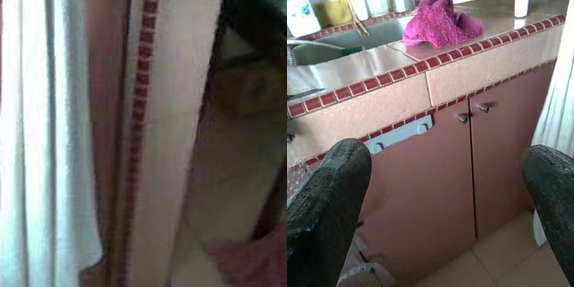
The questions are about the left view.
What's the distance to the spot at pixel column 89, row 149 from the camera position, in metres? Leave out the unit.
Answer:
0.599
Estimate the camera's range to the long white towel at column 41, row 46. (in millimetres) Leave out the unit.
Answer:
467
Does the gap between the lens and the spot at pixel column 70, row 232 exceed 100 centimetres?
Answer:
no
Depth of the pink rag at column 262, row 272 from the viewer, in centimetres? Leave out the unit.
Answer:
107.8
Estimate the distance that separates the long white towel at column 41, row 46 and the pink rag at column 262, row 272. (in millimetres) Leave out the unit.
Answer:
758
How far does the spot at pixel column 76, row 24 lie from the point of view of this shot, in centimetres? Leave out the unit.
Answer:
48.2
